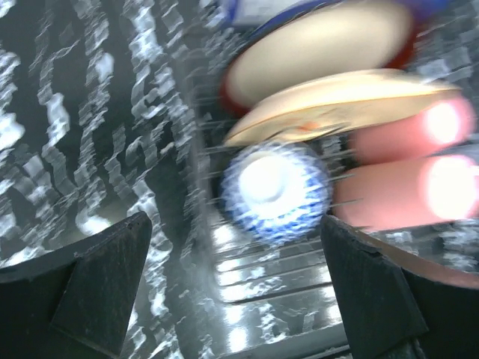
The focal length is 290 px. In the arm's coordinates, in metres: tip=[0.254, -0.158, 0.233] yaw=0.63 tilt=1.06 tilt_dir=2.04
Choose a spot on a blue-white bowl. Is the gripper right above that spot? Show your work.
Blue-white bowl: at (275, 190)
Spot straight below the gripper: (188, 226)
Error right in the image ≈ 0.068 m
Error up in the image ≈ 0.034 m
Image right, in the arm's axes = (cos(yaw), sin(yaw)) = (cos(0.63), sin(0.63)) = (0.808, 0.589)
Image up, in the arm's axes = (-sin(yaw), cos(yaw)) = (-0.589, 0.808)
Move = error right × image right + error up × image up = 0.068 × (0.808, 0.589) + 0.034 × (-0.589, 0.808) = (0.035, 0.068) m
Target = tip + move = (0.254, -0.158) + (0.035, 0.068) = (0.289, -0.090) m
Length of the move = √(0.035² + 0.068²) = 0.076 m
Lined up (within 0.02 m)? 0.076 ≥ 0.02, so no
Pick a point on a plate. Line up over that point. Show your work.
Plate: at (313, 41)
Spot straight below the gripper: (188, 226)
Error right in the image ≈ 0.080 m
Error up in the image ≈ 0.154 m
Image right, in the arm's axes = (cos(yaw), sin(yaw)) = (cos(0.63), sin(0.63)) = (0.808, 0.589)
Image up, in the arm's axes = (-sin(yaw), cos(yaw)) = (-0.589, 0.808)
Move = error right × image right + error up × image up = 0.080 × (0.808, 0.589) + 0.154 × (-0.589, 0.808) = (-0.026, 0.172) m
Target = tip + move = (0.254, -0.158) + (-0.026, 0.172) = (0.228, 0.014) m
Length of the move = √((-0.026)² + 0.172²) = 0.174 m
Lined up before moving (within 0.02 m)? 0.174 ≥ 0.02, so no
